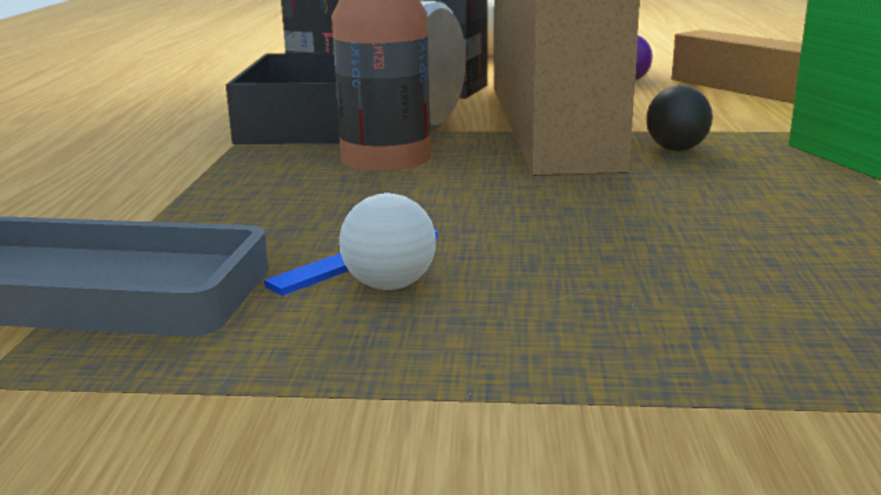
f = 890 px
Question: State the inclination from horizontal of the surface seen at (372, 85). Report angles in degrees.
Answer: 90 degrees

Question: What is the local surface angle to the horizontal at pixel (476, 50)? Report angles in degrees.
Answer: 90 degrees

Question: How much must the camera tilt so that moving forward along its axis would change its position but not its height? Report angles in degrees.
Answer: 22 degrees

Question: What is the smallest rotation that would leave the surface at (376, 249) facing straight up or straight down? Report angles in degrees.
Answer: 78 degrees

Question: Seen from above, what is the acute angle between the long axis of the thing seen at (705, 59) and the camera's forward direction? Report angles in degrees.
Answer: 36 degrees

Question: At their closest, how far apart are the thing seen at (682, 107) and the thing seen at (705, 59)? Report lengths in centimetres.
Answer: 14 cm

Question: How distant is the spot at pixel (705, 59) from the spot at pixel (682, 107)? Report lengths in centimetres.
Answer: 21 cm

